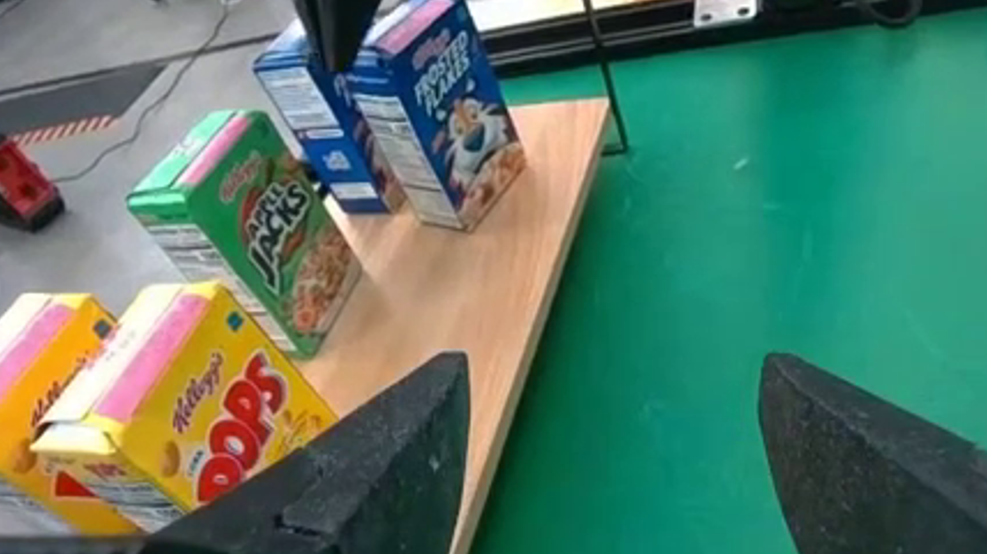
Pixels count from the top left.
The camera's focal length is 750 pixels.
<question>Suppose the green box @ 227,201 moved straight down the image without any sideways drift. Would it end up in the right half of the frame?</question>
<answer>No.</answer>
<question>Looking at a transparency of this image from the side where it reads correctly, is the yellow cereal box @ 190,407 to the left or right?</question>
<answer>Left.</answer>
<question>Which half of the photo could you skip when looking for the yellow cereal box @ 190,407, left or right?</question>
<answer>Right.</answer>
